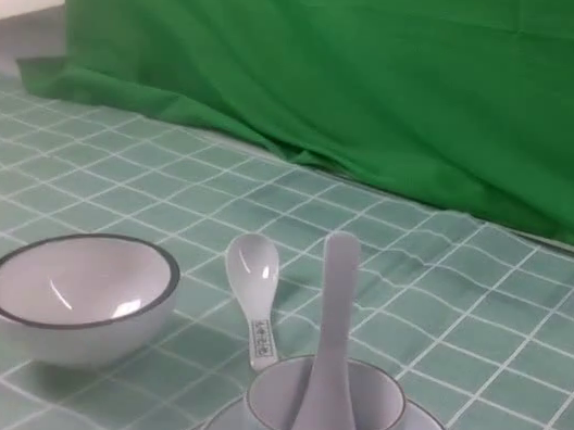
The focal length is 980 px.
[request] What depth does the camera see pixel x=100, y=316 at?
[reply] ~62.4 cm
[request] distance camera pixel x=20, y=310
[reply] ~60.5 cm
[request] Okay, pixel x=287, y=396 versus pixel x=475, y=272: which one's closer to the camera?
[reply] pixel x=287, y=396
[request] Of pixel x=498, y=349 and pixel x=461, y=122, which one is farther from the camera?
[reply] pixel x=461, y=122
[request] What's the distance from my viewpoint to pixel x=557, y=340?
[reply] ~64.1 cm
